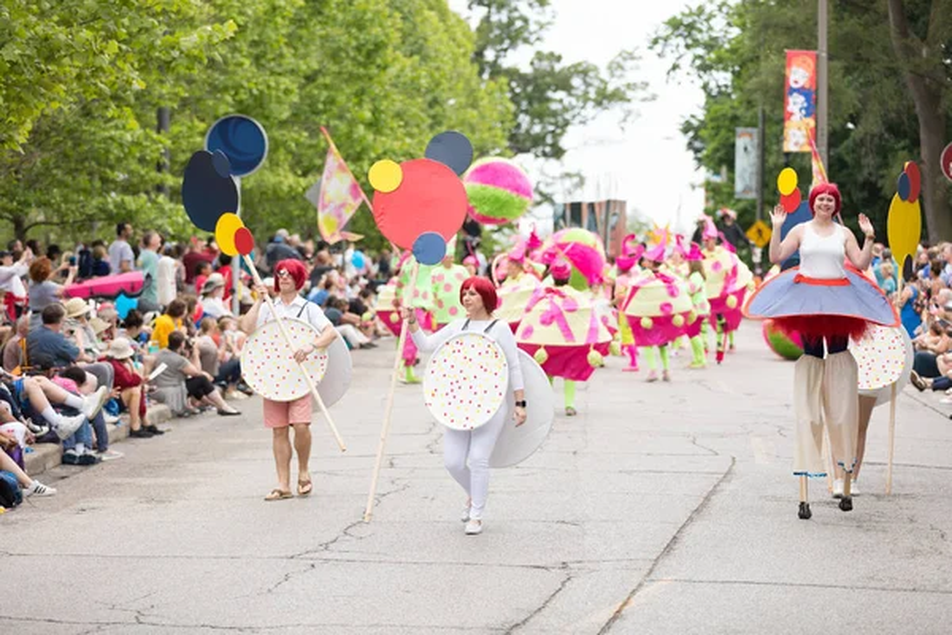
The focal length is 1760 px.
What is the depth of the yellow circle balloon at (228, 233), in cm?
1198.4
